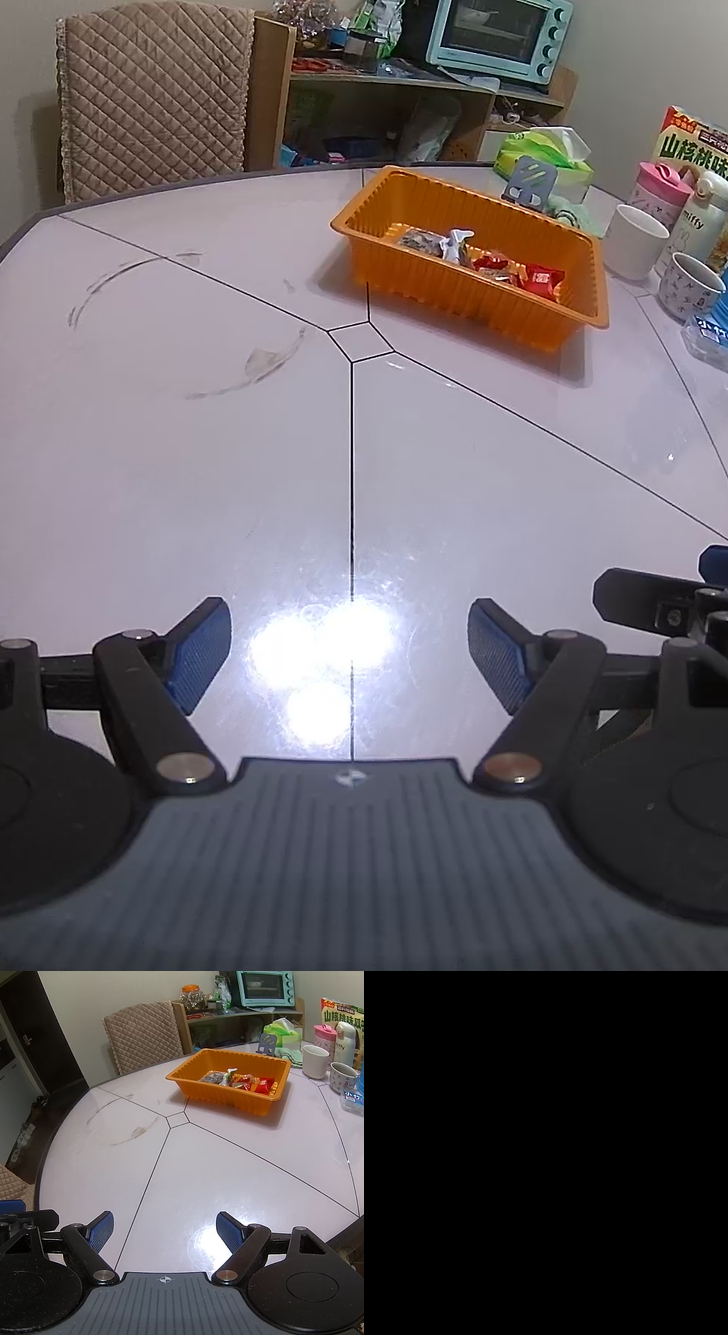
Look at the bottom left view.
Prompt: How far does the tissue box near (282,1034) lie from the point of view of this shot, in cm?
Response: About 61 cm

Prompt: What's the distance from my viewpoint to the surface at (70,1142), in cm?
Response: About 51 cm

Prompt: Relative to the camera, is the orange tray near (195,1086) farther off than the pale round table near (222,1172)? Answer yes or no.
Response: Yes

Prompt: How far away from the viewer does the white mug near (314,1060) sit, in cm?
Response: About 48 cm

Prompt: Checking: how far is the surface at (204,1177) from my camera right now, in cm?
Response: About 36 cm

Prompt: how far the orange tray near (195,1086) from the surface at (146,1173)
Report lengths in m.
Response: About 0.24 m

